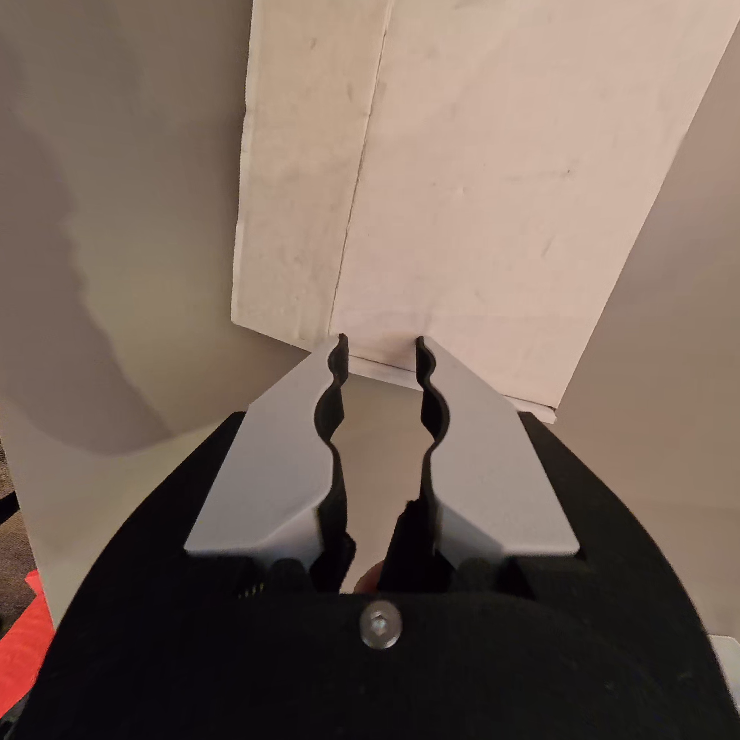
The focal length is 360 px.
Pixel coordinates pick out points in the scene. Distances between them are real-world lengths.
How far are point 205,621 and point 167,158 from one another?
20.5 centimetres

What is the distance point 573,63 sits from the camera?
0.116 m

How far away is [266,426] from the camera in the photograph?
89 mm

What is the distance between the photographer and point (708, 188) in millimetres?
167

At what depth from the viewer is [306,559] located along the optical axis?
0.073m

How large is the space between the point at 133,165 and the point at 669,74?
225mm

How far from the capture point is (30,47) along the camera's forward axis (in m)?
0.171

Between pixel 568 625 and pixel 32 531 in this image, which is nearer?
pixel 568 625

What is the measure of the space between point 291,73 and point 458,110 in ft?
0.195

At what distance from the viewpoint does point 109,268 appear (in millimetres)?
204

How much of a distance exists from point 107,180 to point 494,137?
0.608ft

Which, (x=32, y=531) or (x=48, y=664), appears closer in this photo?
(x=48, y=664)

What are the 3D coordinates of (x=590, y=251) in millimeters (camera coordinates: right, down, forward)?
(85, -45, 136)

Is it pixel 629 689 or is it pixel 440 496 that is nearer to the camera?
pixel 629 689

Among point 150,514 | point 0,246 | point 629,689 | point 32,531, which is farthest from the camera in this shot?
point 32,531

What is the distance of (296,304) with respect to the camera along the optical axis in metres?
0.155

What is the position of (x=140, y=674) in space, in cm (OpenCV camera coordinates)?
(-2.8, 3.7, 4.5)

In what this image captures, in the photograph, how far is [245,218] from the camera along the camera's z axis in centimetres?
15.0

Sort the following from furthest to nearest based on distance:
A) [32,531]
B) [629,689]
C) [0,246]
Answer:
[32,531], [0,246], [629,689]

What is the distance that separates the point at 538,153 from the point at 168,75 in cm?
16.7

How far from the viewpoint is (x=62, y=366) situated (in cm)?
22.7

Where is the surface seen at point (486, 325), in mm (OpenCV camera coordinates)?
(49, -18, 148)

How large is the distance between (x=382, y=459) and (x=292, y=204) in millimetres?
157
